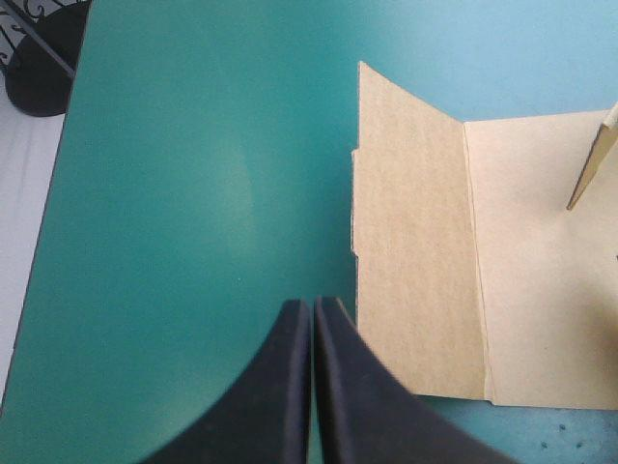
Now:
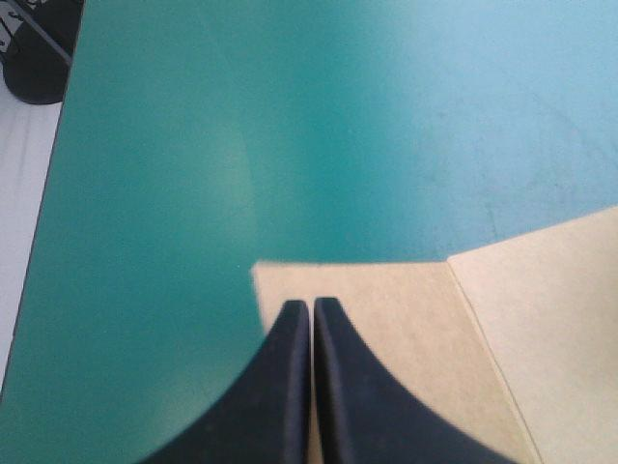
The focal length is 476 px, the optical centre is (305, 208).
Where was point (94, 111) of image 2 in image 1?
[96, 120]
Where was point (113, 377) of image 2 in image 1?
[114, 383]
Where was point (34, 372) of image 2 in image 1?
[35, 378]
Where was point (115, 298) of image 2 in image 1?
[116, 304]
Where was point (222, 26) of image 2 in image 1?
[223, 37]
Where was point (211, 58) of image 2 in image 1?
[212, 68]
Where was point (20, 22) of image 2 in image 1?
[23, 35]
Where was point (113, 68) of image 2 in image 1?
[115, 78]
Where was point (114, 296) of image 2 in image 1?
[116, 302]
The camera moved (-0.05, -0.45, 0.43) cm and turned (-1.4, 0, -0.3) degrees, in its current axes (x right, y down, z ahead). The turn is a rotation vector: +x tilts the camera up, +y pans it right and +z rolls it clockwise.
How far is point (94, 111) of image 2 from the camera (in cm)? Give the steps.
In image 1: (96, 120)
Lens distortion: small
Corrected for the turn = (96, 120) rotated by (1.4, 0, 0.3) degrees = (95, 107)
Shift in y = 107 - 111 = -4 px, too small to triangulate
Depth by eye ≈ 42.7 cm
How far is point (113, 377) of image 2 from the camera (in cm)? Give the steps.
In image 1: (114, 383)
Lens distortion: small
Corrected for the turn = (114, 383) rotated by (1.4, 0, 0.3) degrees = (115, 369)
Shift in y = 369 - 377 = -8 px, too small to triangulate
Depth by eye ≈ 33.6 cm
